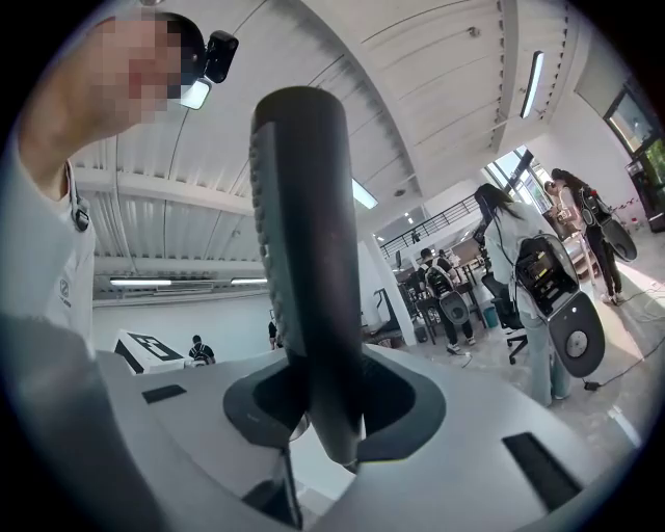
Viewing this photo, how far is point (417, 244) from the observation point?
760.9 cm

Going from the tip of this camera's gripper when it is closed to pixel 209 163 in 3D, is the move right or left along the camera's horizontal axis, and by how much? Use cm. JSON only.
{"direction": "left", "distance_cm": 126.6}

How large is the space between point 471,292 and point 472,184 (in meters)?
7.203

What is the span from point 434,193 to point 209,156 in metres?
3.778

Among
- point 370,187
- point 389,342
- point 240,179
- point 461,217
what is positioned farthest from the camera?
point 461,217

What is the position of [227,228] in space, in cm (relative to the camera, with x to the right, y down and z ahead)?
(-169.1, -62.3, 212.1)

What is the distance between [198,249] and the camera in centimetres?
222.6

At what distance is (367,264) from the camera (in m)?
4.208

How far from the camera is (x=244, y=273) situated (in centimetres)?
376.5

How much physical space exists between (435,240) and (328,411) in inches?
343.55

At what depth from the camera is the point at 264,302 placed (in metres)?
4.778

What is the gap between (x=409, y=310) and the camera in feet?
12.399

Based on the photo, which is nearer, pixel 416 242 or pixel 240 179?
pixel 240 179

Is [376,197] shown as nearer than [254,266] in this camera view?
Yes

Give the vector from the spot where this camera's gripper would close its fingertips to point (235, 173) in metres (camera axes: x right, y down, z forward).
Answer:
(-1.098, -1.102, 1.294)

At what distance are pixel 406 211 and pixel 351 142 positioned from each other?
6.893ft

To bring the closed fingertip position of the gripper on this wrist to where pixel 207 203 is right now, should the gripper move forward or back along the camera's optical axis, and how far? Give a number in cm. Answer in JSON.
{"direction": "forward", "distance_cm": 125.4}

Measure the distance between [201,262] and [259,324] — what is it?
2610 millimetres

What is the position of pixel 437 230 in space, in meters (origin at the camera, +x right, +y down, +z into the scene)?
(5.099, -1.888, 6.900)

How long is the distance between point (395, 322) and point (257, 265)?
3597 mm

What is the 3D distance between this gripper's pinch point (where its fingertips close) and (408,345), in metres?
3.657

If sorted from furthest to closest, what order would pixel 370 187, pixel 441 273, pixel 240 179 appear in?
pixel 370 187 → pixel 441 273 → pixel 240 179

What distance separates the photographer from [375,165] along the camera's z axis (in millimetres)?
2017

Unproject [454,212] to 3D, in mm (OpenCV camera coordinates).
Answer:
(5917, -2765, 6468)

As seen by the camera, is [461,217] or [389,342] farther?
[461,217]

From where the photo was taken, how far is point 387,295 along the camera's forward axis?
380.0cm

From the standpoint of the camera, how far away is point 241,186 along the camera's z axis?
5.238ft
